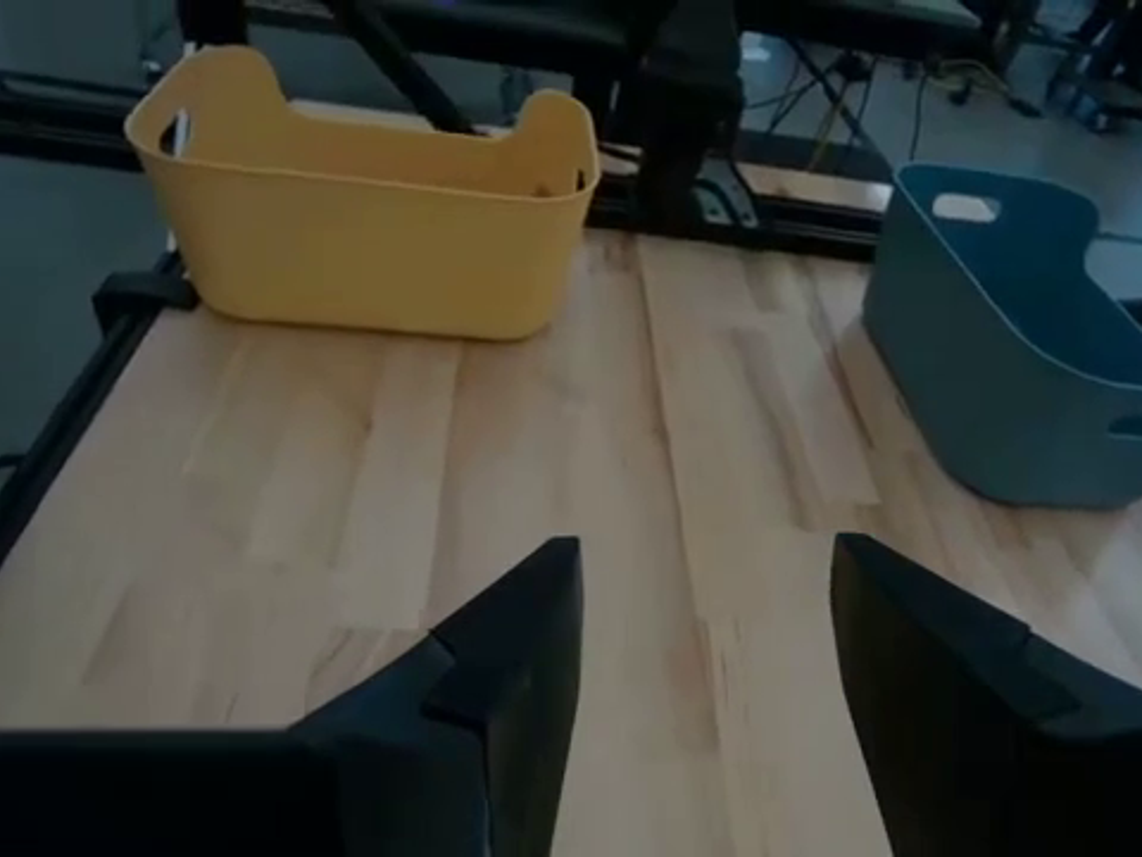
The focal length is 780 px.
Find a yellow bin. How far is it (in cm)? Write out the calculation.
Location: (353, 224)
Endpoints: (146, 169), (582, 231)
Size in pixels = √((582 - 146)² + (231 - 169)²) = 440 px
Physical size ≈ 24.9 cm
Depth = focal length × physical size / size in pixels = 780 × 24.9 / 440 = 44.1 cm
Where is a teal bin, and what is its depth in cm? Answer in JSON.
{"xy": [1062, 415], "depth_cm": 44.4}
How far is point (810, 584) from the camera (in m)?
0.434
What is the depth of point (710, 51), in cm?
59.8
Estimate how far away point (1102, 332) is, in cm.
59.6
